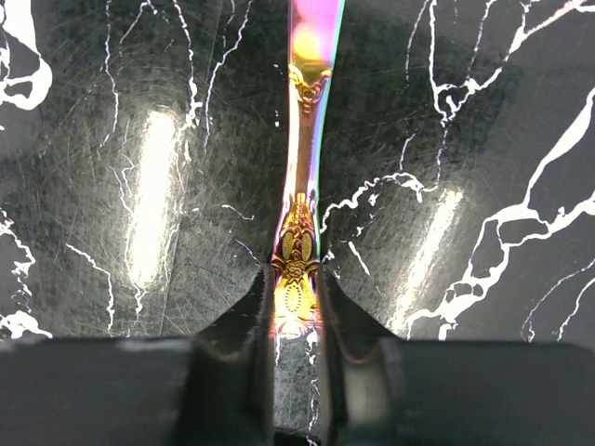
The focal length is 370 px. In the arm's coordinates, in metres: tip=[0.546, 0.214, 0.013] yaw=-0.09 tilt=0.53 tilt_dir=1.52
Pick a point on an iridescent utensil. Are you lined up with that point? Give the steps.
Iridescent utensil: pixel (314, 19)
Where the gripper would land: (296, 274)
Offset right in the image ≈ 0.007 m
Offset up in the image ≈ 0.092 m
Image right, in the arm's axes = (cos(yaw), sin(yaw)) = (cos(-0.09), sin(-0.09)) = (0.996, -0.090)
Image up, in the arm's axes = (-sin(yaw), cos(yaw)) = (0.090, 0.996)
Move = offset right × image right + offset up × image up = 0.007 × (0.996, -0.090) + 0.092 × (0.090, 0.996) = (0.015, 0.091) m
Target = tip + move = (0.546, 0.214) + (0.015, 0.091) = (0.561, 0.305) m
Distance to move = √(0.015² + 0.091²) = 0.092 m
Lined up (within 0.02 m)? 0.092 ≥ 0.02, so no
